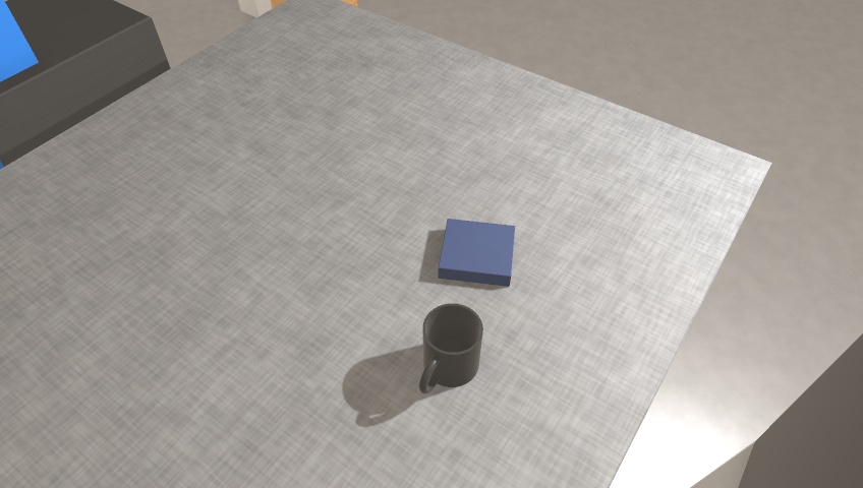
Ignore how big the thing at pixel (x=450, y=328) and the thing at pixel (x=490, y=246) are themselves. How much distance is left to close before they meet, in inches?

3.7

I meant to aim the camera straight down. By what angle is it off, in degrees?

40

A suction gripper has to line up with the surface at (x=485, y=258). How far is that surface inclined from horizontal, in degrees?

0

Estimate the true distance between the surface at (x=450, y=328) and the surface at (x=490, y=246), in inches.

6.0

